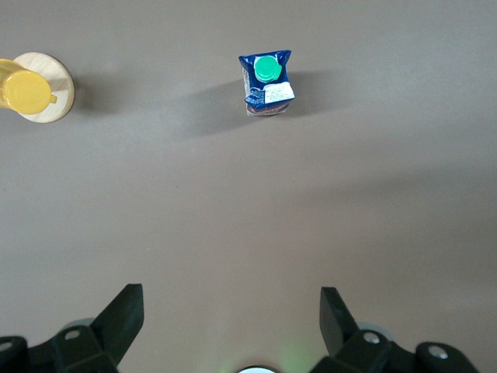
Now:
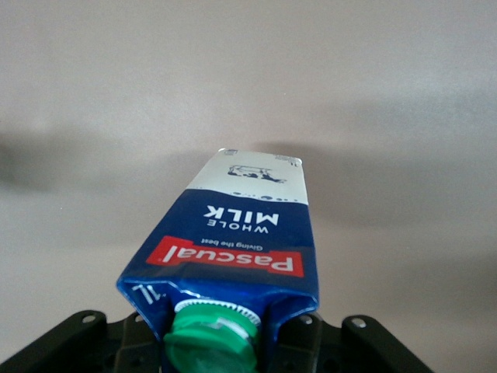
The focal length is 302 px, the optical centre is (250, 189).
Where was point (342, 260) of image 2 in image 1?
[310, 140]
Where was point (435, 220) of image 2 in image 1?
[365, 106]
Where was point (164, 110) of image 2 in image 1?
[189, 50]
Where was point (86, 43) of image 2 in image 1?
[138, 12]
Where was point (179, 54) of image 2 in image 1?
[196, 14]
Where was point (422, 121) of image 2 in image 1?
[347, 43]
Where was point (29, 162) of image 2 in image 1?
[102, 94]
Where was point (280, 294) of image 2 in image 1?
moved
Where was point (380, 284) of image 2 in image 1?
[336, 154]
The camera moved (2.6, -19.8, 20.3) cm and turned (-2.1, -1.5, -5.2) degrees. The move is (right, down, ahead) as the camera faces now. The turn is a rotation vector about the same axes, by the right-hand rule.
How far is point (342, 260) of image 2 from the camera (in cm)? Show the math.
Match in image 1: (310, 140)
Lens distortion: small
Without the rotation = (310, 140) rotated by (2.1, 1.5, 5.2) degrees = (323, 134)
Shift in y = 134 − 260 = -126 px
Pixels from centre = 134 − 189 = -55 px
Depth = (focal length × move down − pixels from centre × move ahead) ÷ shift = (302 × (-19.8) − (-55) × 20.3) ÷ (-126) = (-5979.6 − (-1116.5)) ÷ (-126) = -4863.1 ÷ (-126) = 38.6 cm
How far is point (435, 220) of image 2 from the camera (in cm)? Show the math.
Match in image 1: (365, 106)
Lens distortion: small
Without the rotation = (365, 106) rotated by (2.1, 1.5, 5.2) degrees = (383, 104)
Shift in y = 104 − 220 = -116 px
Pixels from centre = 104 − 189 = -85 px
Depth = (focal length × move down − pixels from centre × move ahead) ÷ shift = (302 × (-19.8) − (-85) × 20.3) ÷ (-116) = (-5979.6 − (-1725.5)) ÷ (-116) = -4254.1 ÷ (-116) = 36.7 cm
